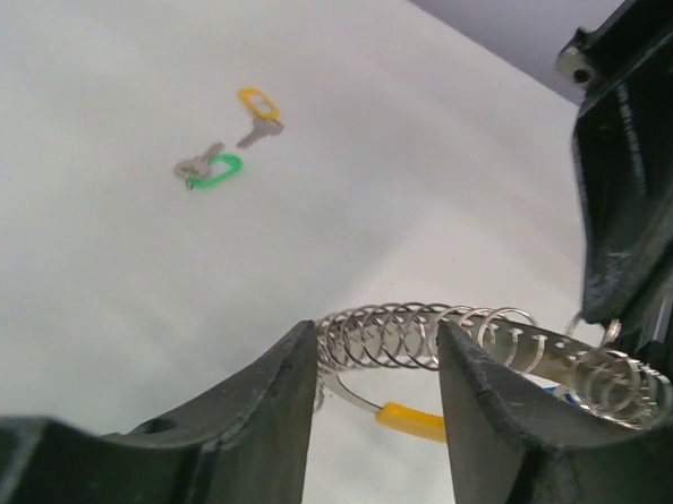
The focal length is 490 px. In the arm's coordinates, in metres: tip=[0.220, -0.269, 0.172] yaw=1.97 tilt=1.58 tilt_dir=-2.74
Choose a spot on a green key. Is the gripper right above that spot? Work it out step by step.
Green key: pixel (212, 172)
Where the gripper would land: (353, 377)
Gap right in the image ≈ -0.093 m
Gap up in the image ≈ 0.227 m
Image right, in the arm's axes = (cos(yaw), sin(yaw)) = (cos(1.97), sin(1.97)) = (-0.389, 0.921)
Image up, in the arm's axes = (-sin(yaw), cos(yaw)) = (-0.921, -0.389)
Move = gap right × image right + gap up × image up = -0.093 × (-0.389, 0.921) + 0.227 × (-0.921, -0.389) = (-0.173, -0.174) m
Target = tip + move = (0.220, -0.269) + (-0.173, -0.174) = (0.047, -0.443) m
Length of the move = √((-0.173)² + (-0.174)²) = 0.245 m
Lined up (within 0.02 m)? 0.245 ≥ 0.02, so no
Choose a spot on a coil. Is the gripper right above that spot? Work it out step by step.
Coil: pixel (409, 336)
Where the gripper would land: (353, 377)
Gap right in the image ≈ 0.014 m
Gap up in the image ≈ 0.008 m
Image right, in the arm's axes = (cos(yaw), sin(yaw)) = (cos(1.97), sin(1.97)) = (-0.389, 0.921)
Image up, in the arm's axes = (-sin(yaw), cos(yaw)) = (-0.921, -0.389)
Move = gap right × image right + gap up × image up = 0.014 × (-0.389, 0.921) + 0.008 × (-0.921, -0.389) = (-0.013, 0.010) m
Target = tip + move = (0.220, -0.269) + (-0.013, 0.010) = (0.207, -0.259) m
Length of the move = √((-0.013)² + 0.010²) = 0.016 m
Lined up (within 0.02 m)? 0.016 < 0.02, so yes
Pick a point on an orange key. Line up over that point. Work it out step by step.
Orange key: pixel (257, 104)
Where the gripper would land: (353, 377)
Gap right in the image ≈ -0.074 m
Gap up in the image ≈ 0.326 m
Image right, in the arm's axes = (cos(yaw), sin(yaw)) = (cos(1.97), sin(1.97)) = (-0.389, 0.921)
Image up, in the arm's axes = (-sin(yaw), cos(yaw)) = (-0.921, -0.389)
Move = gap right × image right + gap up × image up = -0.074 × (-0.389, 0.921) + 0.326 × (-0.921, -0.389) = (-0.271, -0.195) m
Target = tip + move = (0.220, -0.269) + (-0.271, -0.195) = (-0.051, -0.464) m
Length of the move = √((-0.271)² + (-0.195)²) = 0.334 m
Lined up to begin with (within 0.02 m)? 0.334 ≥ 0.02, so no
